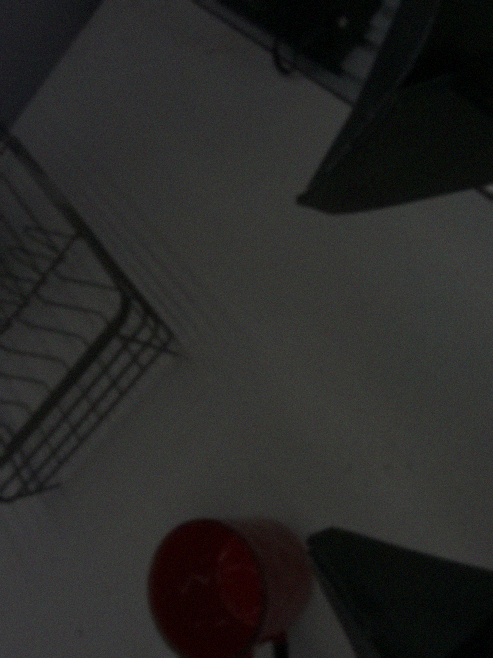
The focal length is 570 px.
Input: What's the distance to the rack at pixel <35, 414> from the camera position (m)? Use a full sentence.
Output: The distance between the camera and the rack at pixel <35, 414> comes out to 0.414 meters.
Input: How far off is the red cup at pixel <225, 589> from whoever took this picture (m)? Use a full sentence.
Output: In this image, the depth of the red cup at pixel <225, 589> is roughly 0.419 meters.
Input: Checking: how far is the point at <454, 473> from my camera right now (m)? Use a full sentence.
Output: From the viewpoint of this photo, the point at <454, 473> is 0.379 meters away.
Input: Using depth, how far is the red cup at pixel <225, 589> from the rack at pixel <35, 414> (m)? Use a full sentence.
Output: The distance from the red cup at pixel <225, 589> to the rack at pixel <35, 414> is 0.193 meters.
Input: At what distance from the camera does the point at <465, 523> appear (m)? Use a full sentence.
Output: From the look of it, the point at <465, 523> is 0.368 meters from the camera.
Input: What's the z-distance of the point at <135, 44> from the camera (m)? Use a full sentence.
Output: From the lens, the point at <135, 44> is about 0.644 meters away.
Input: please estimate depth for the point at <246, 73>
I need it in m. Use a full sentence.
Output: The camera is separated from the point at <246, 73> by 0.556 meters.
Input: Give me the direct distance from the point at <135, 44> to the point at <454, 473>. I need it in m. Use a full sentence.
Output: distance from the point at <135, 44> to the point at <454, 473> is roughly 0.561 meters
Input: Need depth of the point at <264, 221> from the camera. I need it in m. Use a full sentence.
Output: The camera sees the point at <264, 221> at a depth of 0.502 meters.
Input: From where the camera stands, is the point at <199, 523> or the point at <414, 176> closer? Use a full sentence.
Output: Weighing the point at <199, 523> against the point at <414, 176> for camera distance, the nearer is the point at <414, 176>.
